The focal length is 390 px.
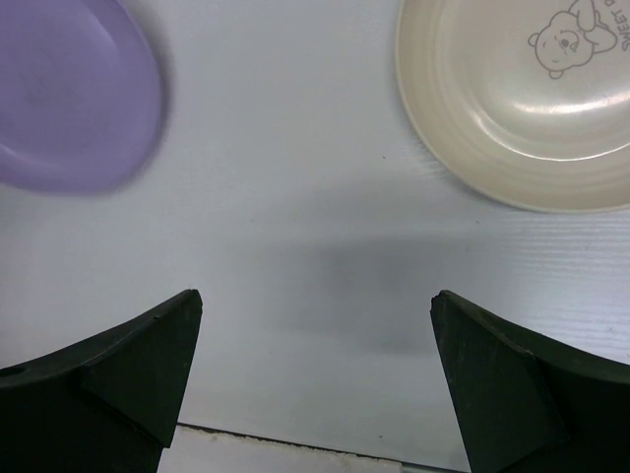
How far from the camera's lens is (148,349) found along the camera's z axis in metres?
0.103

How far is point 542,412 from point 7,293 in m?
0.569

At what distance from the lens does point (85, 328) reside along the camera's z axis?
0.417 m

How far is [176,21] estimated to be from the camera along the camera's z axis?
0.312 metres

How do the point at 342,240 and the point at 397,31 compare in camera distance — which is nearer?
the point at 397,31

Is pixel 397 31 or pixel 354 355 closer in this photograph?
pixel 397 31

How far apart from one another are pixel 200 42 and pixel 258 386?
0.293 m

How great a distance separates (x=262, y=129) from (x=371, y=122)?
8.6 centimetres

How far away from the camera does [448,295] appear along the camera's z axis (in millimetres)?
134

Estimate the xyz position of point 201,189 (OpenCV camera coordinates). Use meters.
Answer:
(-0.103, -0.044, 0.330)

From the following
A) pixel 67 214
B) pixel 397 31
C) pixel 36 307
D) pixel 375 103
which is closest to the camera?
pixel 397 31

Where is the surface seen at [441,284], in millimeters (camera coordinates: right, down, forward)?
(83, 30, 271)

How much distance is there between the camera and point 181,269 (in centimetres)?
35.3

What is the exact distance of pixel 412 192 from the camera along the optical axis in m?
0.267

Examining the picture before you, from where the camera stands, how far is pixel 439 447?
0.292 m

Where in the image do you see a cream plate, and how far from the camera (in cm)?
(522,109), 23.2 cm

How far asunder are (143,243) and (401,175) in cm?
24.9

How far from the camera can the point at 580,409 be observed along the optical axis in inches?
2.57
